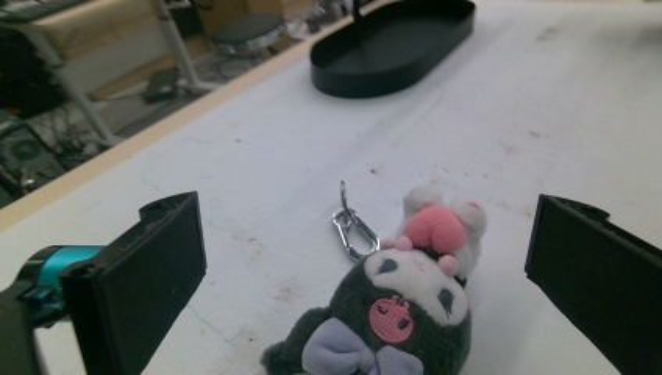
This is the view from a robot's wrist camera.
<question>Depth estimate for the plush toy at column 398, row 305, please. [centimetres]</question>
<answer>14.4 centimetres.</answer>
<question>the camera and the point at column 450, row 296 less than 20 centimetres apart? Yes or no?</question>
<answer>Yes.</answer>
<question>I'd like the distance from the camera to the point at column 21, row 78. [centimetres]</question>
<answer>201.4 centimetres.</answer>
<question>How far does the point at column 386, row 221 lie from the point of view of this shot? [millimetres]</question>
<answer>246 millimetres.</answer>
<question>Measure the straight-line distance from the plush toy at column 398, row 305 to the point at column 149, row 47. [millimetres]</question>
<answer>2065 millimetres.</answer>
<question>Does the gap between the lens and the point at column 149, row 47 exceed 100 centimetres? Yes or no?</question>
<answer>Yes.</answer>
